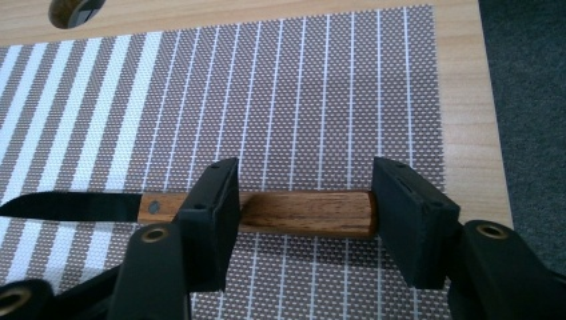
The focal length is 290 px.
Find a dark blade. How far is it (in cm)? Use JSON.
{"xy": [46, 206], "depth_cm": 15.4}
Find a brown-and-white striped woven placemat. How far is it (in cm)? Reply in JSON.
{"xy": [301, 95], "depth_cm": 14.4}
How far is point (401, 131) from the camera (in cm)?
12.8
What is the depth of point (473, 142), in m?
0.120
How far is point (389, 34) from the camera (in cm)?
14.3
